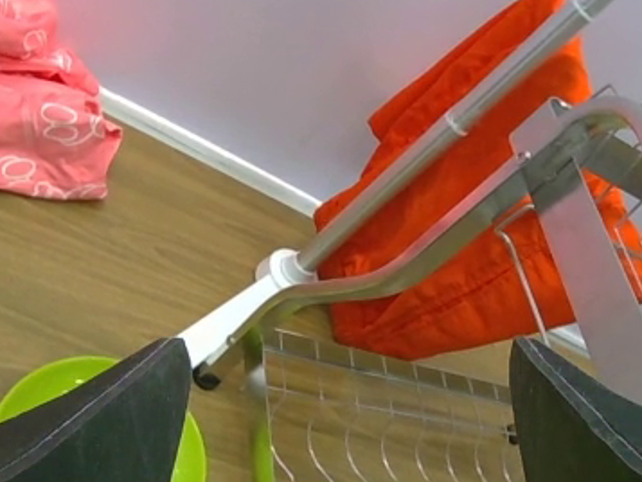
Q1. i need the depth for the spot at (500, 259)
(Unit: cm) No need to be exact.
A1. 54 cm

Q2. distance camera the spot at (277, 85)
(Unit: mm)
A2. 734 mm

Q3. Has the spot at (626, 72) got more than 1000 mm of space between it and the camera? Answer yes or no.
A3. no

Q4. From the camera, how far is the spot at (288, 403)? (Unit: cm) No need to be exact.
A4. 63 cm

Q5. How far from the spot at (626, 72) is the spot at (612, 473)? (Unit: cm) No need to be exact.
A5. 70 cm

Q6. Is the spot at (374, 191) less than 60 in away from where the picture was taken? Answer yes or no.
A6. yes

